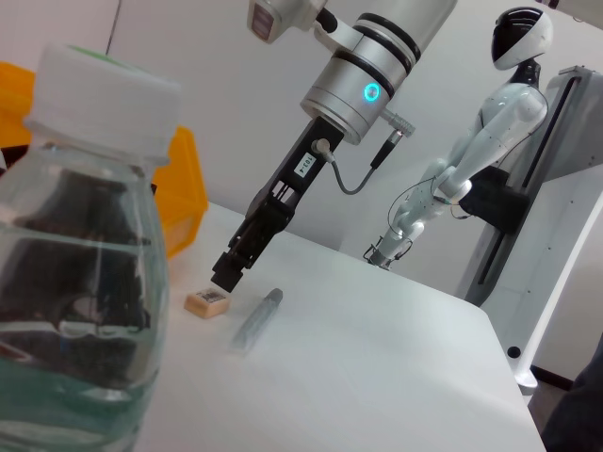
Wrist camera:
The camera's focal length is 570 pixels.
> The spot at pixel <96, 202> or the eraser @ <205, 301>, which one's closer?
The spot at pixel <96, 202>
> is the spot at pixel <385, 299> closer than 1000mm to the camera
Yes
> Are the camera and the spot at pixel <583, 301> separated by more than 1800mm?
Yes
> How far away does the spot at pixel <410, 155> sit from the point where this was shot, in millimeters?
2502mm
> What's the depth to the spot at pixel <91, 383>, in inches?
5.1in
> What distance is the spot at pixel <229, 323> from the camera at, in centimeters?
45.0cm
